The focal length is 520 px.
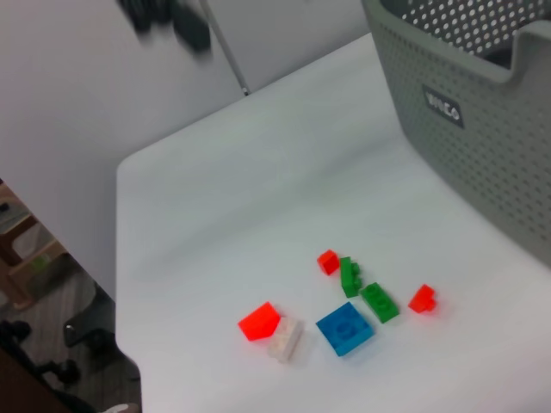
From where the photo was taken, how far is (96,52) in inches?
27.84

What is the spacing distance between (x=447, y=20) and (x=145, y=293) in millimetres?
411

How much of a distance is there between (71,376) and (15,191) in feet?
2.838

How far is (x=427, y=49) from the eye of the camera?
34.4 cm

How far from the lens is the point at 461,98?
1.133ft

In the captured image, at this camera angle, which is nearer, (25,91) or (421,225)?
(421,225)

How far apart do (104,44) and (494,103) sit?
55.7 centimetres

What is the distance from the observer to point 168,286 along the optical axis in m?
0.526

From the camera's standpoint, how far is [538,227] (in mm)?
344

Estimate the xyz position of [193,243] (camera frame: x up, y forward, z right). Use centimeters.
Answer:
(-3.6, 56.5, -9.5)

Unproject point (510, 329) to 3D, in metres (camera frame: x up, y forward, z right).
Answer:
(-0.079, 0.347, 0.151)

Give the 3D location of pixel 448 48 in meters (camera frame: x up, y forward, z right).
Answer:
(0.101, 0.329, 0.105)

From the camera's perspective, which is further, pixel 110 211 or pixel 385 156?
pixel 110 211

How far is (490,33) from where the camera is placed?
0.545 m

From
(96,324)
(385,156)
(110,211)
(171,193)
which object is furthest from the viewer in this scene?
(96,324)

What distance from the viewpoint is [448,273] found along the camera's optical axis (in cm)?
40.0

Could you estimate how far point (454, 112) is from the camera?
368 mm

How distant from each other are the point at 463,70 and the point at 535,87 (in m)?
0.064

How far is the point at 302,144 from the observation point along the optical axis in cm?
62.3

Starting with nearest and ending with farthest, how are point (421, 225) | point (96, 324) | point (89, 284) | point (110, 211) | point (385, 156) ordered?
point (421, 225) < point (385, 156) < point (110, 211) < point (96, 324) < point (89, 284)

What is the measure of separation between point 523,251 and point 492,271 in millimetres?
27

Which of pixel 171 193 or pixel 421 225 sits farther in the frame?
pixel 171 193

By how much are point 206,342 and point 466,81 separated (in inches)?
11.45
